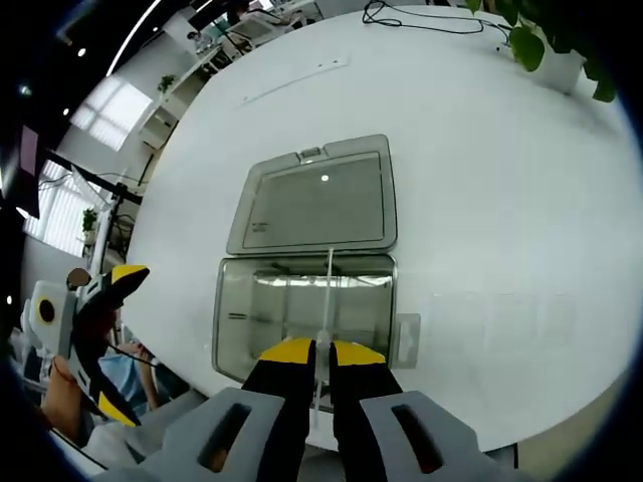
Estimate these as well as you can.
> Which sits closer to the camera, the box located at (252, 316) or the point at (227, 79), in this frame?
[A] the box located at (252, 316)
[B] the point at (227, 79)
A
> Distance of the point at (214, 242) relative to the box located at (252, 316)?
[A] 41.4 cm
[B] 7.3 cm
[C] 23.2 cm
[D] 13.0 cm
D
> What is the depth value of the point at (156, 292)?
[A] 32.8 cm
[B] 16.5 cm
A
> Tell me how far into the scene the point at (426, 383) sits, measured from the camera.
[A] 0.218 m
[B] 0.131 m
B
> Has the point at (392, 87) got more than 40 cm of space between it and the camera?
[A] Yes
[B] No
B
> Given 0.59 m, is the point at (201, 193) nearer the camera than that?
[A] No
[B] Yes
B
